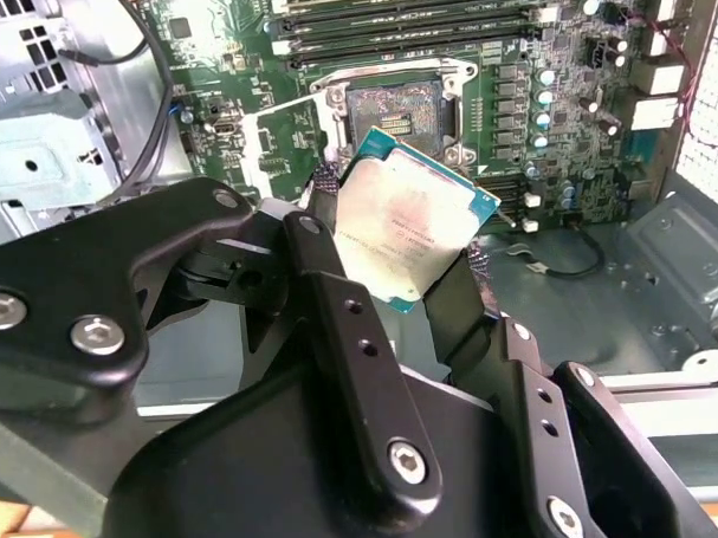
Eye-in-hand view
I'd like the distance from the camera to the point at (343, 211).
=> 0.141 meters.
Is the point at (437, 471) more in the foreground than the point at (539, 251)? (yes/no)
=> Yes.
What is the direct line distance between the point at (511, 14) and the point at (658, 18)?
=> 0.077 meters.
